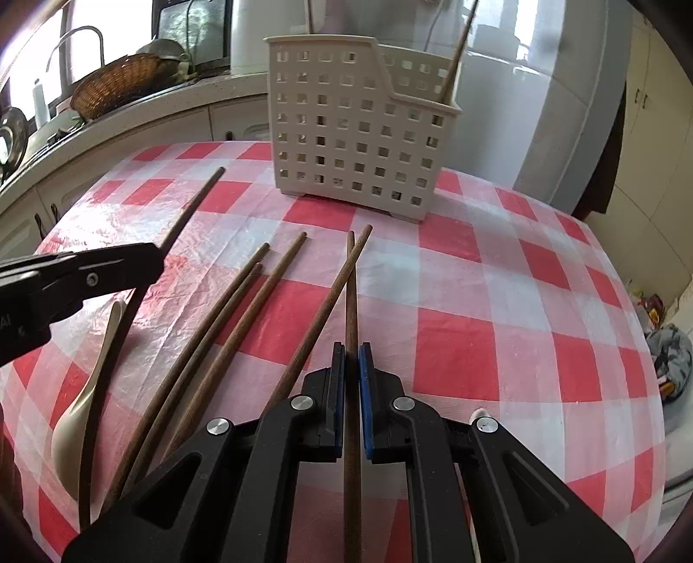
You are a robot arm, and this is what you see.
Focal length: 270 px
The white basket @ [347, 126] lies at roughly 17.4 cm from the camera.
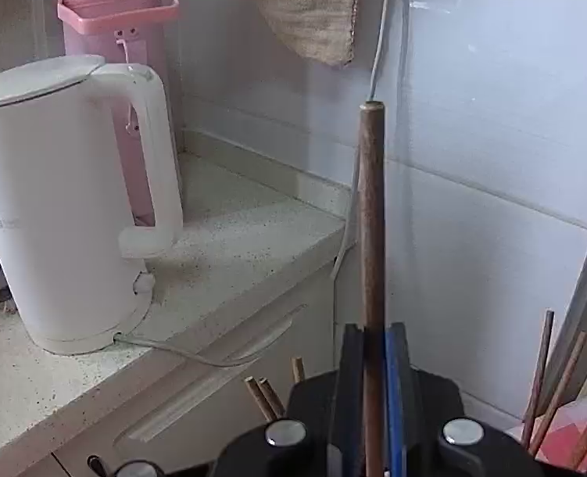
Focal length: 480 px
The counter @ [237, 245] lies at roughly 57.5 cm from the camera.
